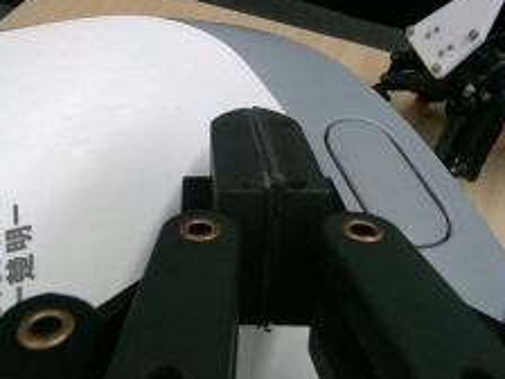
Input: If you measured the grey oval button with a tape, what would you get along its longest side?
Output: 0.038 m.
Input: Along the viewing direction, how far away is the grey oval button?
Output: 0.121 m.
